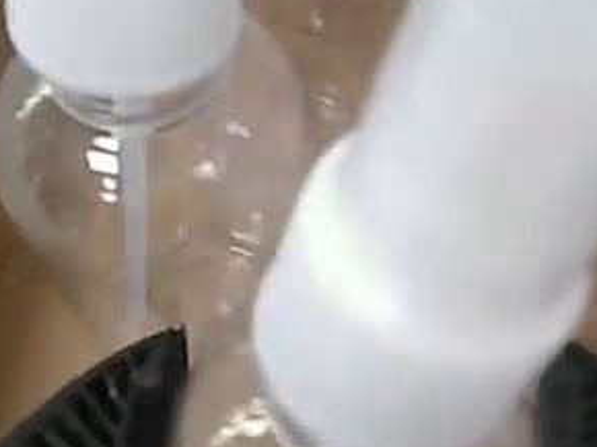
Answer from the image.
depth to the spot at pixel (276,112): 4 in
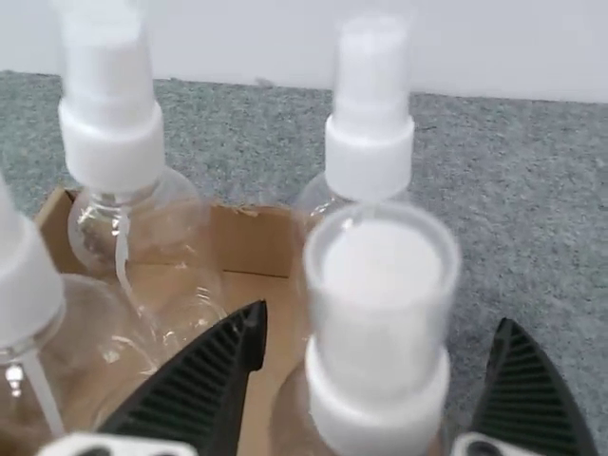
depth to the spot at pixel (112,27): 4 in
